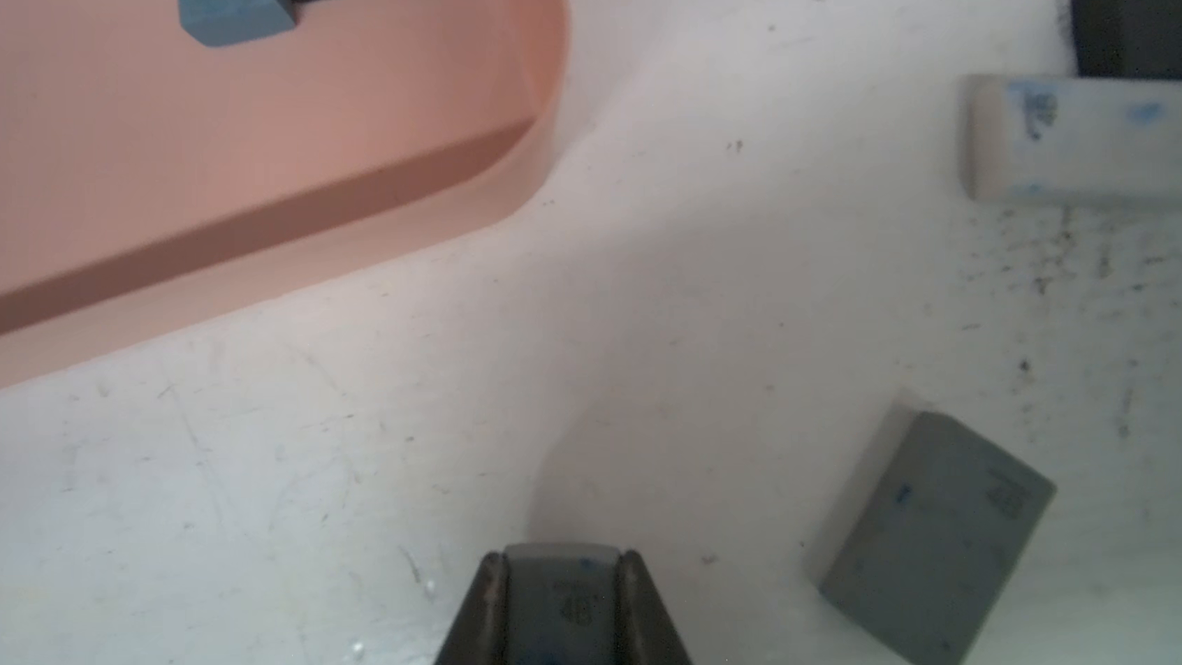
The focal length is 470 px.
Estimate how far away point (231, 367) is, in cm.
11.8
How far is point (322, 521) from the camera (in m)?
0.11
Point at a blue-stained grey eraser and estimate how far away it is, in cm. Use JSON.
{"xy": [236, 6], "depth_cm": 11.4}
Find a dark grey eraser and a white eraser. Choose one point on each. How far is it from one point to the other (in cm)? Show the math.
Dark grey eraser: at (916, 577), depth ≈ 9.5 cm
White eraser: at (1070, 140), depth ≈ 10.1 cm
Gap in the image plane ≈ 9.3 cm
Depth gap = 10.1 - 9.5 = 0.6 cm
Distance = √(gap in the image plane² + depth gap²) = √(9.3² + 0.6²) = 9.3 cm
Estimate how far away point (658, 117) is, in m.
0.12
